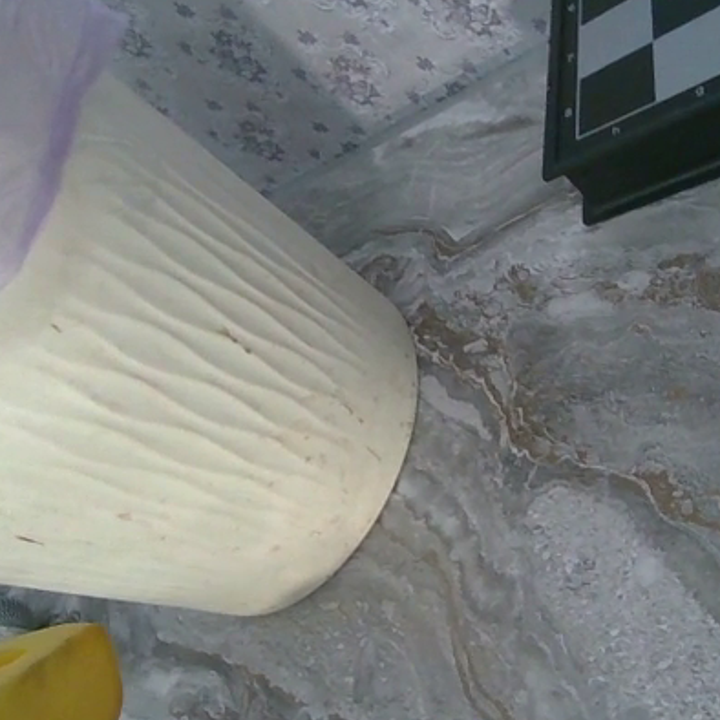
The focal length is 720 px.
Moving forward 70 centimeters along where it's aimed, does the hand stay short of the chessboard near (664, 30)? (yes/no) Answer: no
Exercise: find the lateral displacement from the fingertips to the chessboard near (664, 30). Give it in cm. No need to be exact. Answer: Probably 10 centimeters right.
